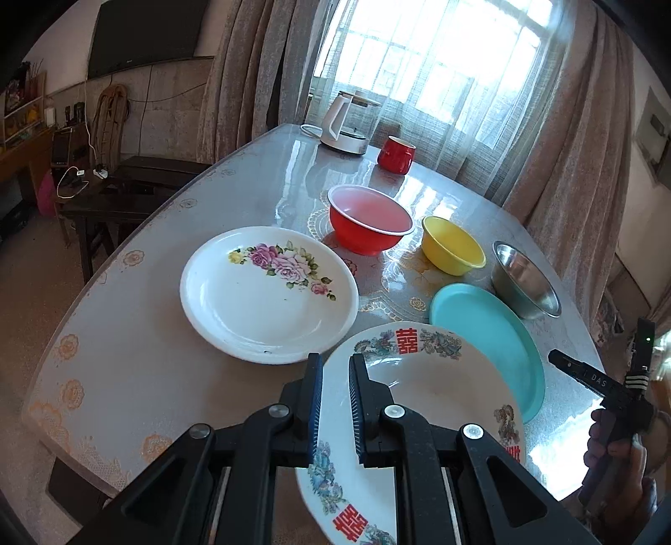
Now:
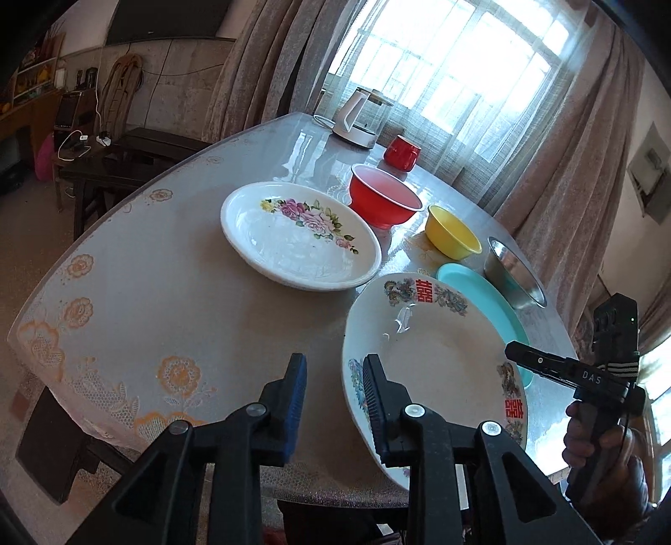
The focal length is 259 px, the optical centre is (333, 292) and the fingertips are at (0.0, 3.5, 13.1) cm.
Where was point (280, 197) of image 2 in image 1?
[249, 244]
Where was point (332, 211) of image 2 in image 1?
[307, 251]
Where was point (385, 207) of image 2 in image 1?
[367, 236]
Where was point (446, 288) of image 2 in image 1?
[434, 331]
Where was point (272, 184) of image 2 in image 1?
[240, 232]
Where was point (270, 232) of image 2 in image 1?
[238, 290]
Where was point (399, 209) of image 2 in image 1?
[382, 236]
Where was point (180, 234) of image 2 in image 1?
[152, 305]
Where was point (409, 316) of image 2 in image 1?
[389, 373]
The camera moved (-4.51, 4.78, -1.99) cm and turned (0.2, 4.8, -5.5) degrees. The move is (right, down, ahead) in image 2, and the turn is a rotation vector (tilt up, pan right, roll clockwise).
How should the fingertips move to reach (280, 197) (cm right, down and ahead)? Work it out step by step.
Same point in image 1: (249, 244)
Lens distortion: small
With the camera's turn undone = (249, 244) rotated by (-0.2, -4.8, 5.5) degrees = (230, 234)
Parallax in x = 230 - 280 = -50 px
Pixels from centre = 230 - 333 = -103 px
Depth = (focal length × move right - pixels from centre × move ahead) / parallax = (259 × (-4.51) - (-103) × (-1.99)) / (-50) = (-1168.09 - 204.97) / (-50) = -1373.06 / (-50) = 27.5 cm
Right of the camera ≈ -6.0 cm
Down from the camera ≈ -10.9 cm
Offset = (right, down, depth) - fingertips = (-6.0, -10.9, 27.5) - (0.0, 3.5, 13.1) = (-6.0, -14.4, 14.4) cm
Between the fingers? no
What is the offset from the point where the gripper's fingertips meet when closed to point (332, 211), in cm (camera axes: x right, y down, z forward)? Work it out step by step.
Same point in image 1: (307, 251)
Lens distortion: small
With the camera's turn undone = (307, 251) rotated by (-0.2, -4.8, 5.5) degrees = (289, 248)
Parallax in x = 289 - 332 = -43 px
Pixels from centre = 289 - 333 = -44 px
Depth = (focal length × move right - pixels from centre × move ahead) / parallax = (259 × (-4.51) - (-44) × (-1.99)) / (-43) = (-1168.09 - 87.56) / (-43) = -1255.65 / (-43) = 29.2 cm
Right of the camera ≈ 0.0 cm
Down from the camera ≈ -9.6 cm
Offset = (right, down, depth) - fingertips = (0.0, -9.6, 29.2) - (0.0, 3.5, 13.1) = (0.0, -13.1, 16.1) cm
Between the fingers? no
